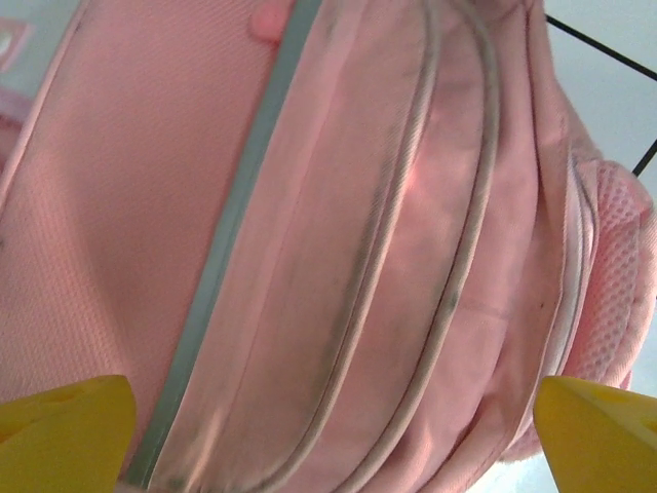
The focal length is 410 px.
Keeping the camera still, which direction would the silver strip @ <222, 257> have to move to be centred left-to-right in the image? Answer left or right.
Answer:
right
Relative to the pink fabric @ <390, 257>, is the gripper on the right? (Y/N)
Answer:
N
